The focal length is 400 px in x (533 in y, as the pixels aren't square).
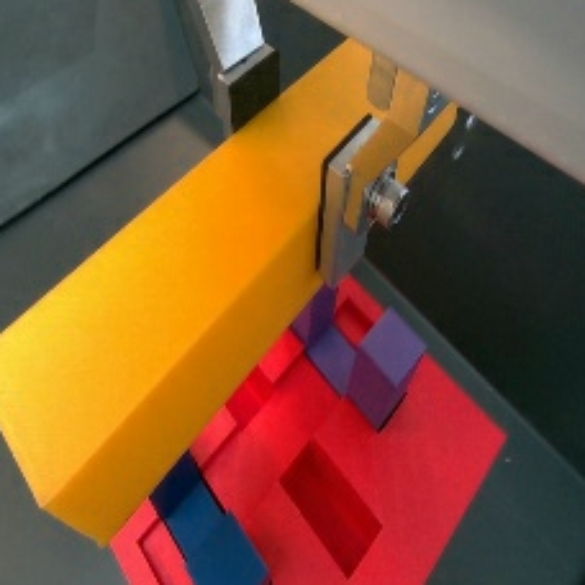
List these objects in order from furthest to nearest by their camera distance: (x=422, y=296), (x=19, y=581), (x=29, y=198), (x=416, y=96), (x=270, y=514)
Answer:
(x=29, y=198), (x=422, y=296), (x=19, y=581), (x=270, y=514), (x=416, y=96)

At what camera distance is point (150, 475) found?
0.350 feet

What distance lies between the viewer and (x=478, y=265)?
1.055ft

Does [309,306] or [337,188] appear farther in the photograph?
[309,306]

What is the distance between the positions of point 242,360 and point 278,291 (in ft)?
0.063

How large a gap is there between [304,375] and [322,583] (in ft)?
0.358

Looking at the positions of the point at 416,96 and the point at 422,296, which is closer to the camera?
the point at 416,96

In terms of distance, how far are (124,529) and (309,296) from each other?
0.189 metres

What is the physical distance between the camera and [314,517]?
297 millimetres

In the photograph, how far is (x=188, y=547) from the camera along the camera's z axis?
251mm

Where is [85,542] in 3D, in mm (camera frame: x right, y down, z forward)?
(-155, 141, 289)

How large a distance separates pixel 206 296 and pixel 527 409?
0.333 meters

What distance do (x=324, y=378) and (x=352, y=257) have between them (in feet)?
0.614

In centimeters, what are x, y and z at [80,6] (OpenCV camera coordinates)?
(-23.9, -24.3, 44.0)

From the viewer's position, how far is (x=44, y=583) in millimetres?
276

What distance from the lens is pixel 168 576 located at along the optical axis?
245 mm

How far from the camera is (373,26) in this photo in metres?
0.066

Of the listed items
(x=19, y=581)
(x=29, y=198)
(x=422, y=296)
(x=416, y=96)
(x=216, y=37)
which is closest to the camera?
(x=416, y=96)

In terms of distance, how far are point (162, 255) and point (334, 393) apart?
8.60 inches

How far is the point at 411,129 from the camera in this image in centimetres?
10.4

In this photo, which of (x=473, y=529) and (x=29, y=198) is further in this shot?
(x=29, y=198)

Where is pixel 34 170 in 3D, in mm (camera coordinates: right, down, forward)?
(-283, -101, 424)

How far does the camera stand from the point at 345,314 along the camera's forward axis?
0.336m
